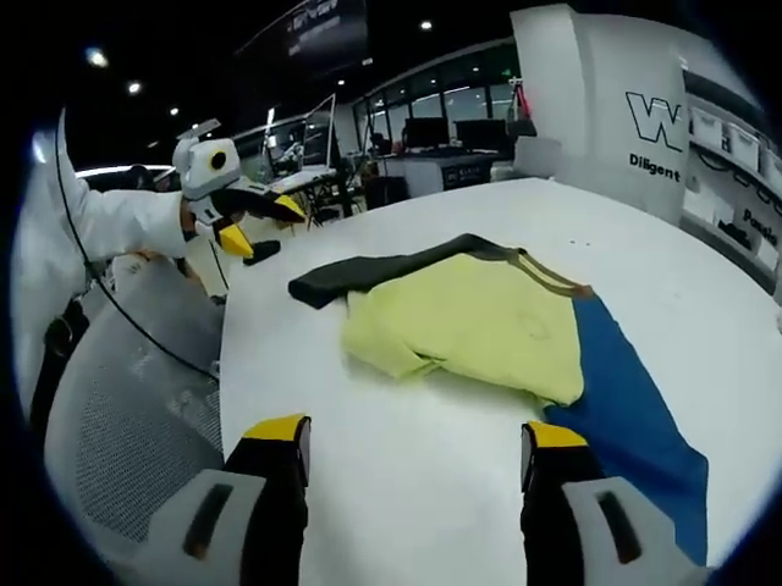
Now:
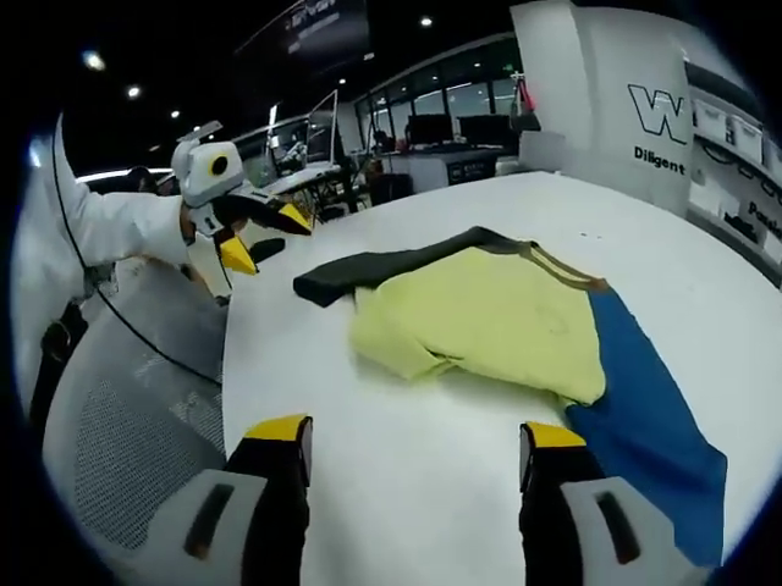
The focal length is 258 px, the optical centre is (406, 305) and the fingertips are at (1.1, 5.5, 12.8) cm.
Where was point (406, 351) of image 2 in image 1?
[395, 353]
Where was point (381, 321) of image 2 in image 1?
[372, 325]
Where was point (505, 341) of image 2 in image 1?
[487, 344]
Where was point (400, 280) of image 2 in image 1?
[390, 285]
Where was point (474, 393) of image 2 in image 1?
[458, 393]
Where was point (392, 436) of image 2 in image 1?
[381, 433]
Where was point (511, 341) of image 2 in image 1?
[493, 344]
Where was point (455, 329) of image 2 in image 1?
[440, 332]
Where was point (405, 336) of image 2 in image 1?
[393, 339]
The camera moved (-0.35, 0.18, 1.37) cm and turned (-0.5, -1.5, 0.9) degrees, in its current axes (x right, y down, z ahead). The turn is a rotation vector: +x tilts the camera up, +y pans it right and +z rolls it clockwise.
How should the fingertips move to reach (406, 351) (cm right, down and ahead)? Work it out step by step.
Match in image 1: (395, 353)
Lens distortion: small
With the camera's turn undone = (395, 353) rotated by (0.5, 1.5, -0.9) degrees = (403, 351)
Disparity in x = 403 - 406 = -3 px, too small to triangulate
Depth ≈ 19.6 cm
Right of the camera = (x - centre x) * depth / focal length = (406 - 406) * 19.6 / 258 = 0.0 cm
Down from the camera = (y - centre y) * depth / focal length = (351 - 305) * 19.6 / 258 = 3.5 cm
From the fingertips = (right, down, depth) - fingertips = (0.0, 3.5, 19.6) - (1.1, 5.5, 12.8) = (-1.1, -2.0, 6.8) cm
If I closed now, would that point be between the fingertips? no
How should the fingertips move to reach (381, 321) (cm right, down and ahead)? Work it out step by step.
Match in image 1: (372, 325)
Lens distortion: small
With the camera's turn undone = (372, 325) rotated by (0.5, 1.5, -0.9) degrees = (379, 323)
Disparity in x = 379 - 381 = -2 px, too small to triangulate
Depth ≈ 20.1 cm
Right of the camera = (x - centre x) * depth / focal length = (381 - 406) * 20.1 / 258 = -1.9 cm
Down from the camera = (y - centre y) * depth / focal length = (321 - 305) * 20.1 / 258 = 1.2 cm
From the fingertips = (right, down, depth) - fingertips = (-1.9, 1.2, 20.1) - (1.1, 5.5, 12.8) = (-3.0, -4.3, 7.3) cm
If I closed now, would that point be between the fingertips? no
